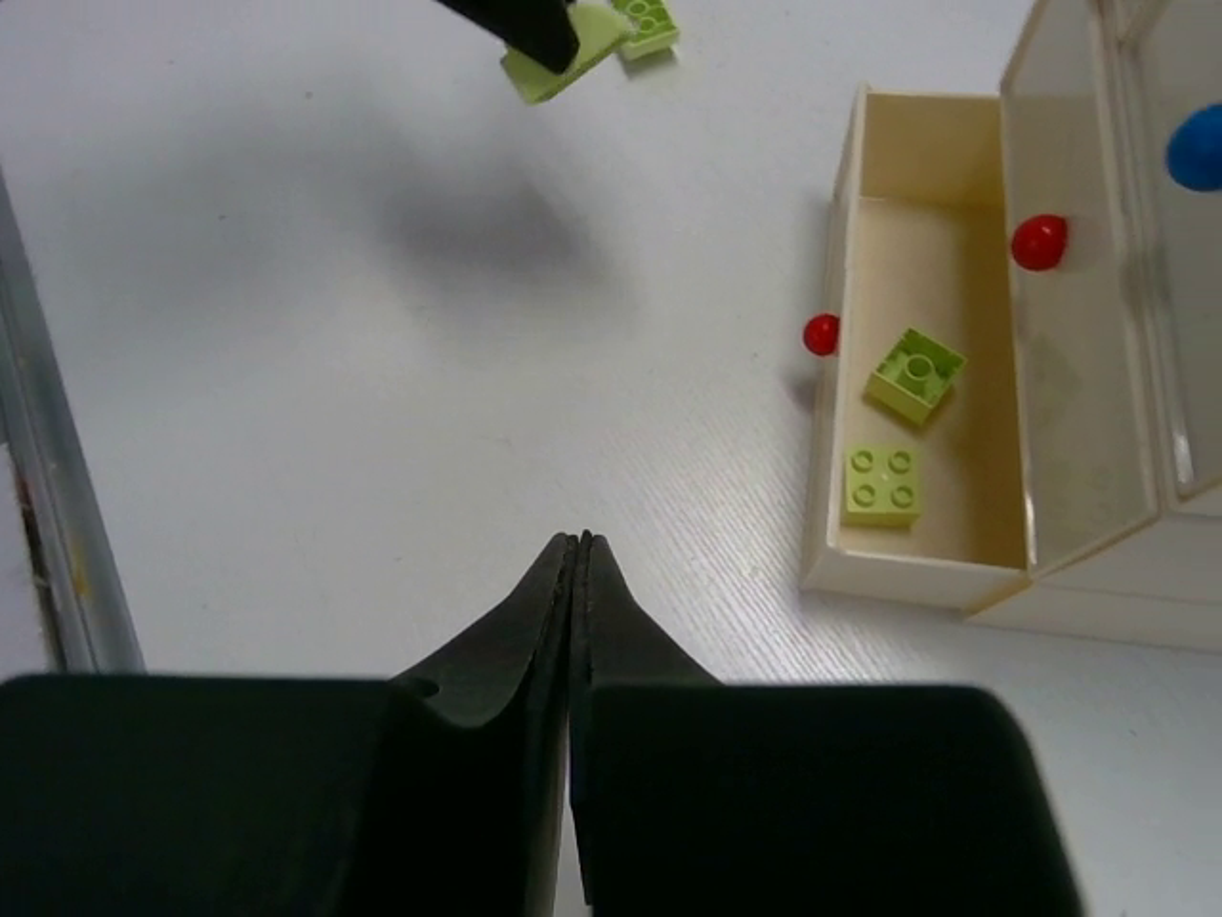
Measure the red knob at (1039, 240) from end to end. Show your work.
Real size ≈ 1.9 cm
Edge pixels: (1039, 214), (1039, 270)
Size in pixels = 270 - 214 = 56 px
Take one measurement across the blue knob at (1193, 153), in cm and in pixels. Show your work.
Real size ≈ 1.6 cm
Edge pixels: (1193, 115), (1193, 190)
Size in pixels = 190 - 115 = 75 px
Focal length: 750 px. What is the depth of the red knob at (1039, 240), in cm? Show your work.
Depth = focal length · real size / size in pixels = 750 · 1.9 / 56 = 25.4 cm
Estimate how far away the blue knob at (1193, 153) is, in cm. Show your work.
Depth = focal length · real size / size in pixels = 750 · 1.6 / 75 = 16.0 cm
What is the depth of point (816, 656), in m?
0.329
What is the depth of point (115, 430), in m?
0.417
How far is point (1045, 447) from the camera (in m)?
0.250
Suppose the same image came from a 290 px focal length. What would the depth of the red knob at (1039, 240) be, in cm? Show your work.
Depth = focal length · real size / size in pixels = 290 · 1.9 / 56 = 9.8 cm
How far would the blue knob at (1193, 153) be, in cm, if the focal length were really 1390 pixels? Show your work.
Depth = focal length · real size / size in pixels = 1390 · 1.6 / 75 = 29.7 cm
